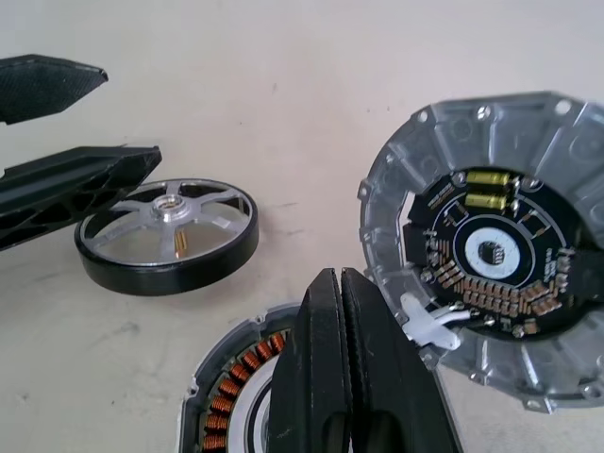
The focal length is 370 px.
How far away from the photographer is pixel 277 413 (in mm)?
63

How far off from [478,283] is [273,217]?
0.418 feet

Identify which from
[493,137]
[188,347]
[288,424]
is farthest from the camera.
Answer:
[188,347]

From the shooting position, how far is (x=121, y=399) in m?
0.15

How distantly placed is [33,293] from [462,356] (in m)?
0.20

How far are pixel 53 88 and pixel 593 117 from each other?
21.6 cm

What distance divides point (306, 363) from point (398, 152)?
0.07m

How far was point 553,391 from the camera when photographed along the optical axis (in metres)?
0.10

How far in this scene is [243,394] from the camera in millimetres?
130

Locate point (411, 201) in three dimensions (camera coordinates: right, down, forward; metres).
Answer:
(0.037, -0.008, 0.122)

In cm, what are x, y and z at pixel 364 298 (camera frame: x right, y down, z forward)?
(1.5, 1.6, 8.1)

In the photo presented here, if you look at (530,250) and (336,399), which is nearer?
(336,399)

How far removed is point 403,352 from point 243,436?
3.08 inches

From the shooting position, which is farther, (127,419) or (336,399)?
(127,419)

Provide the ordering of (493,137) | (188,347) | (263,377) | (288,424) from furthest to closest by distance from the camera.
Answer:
(188,347) → (263,377) → (493,137) → (288,424)

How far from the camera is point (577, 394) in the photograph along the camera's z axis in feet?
0.32

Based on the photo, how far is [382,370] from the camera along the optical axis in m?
0.07

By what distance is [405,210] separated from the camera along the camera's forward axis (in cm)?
12.5

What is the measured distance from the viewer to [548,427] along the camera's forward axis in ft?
0.47

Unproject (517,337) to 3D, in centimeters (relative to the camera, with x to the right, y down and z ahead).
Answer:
(6.5, 3.3, 10.8)

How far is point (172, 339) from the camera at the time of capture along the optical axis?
0.553ft

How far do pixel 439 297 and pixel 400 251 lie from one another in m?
0.02

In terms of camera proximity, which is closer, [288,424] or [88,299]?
[288,424]
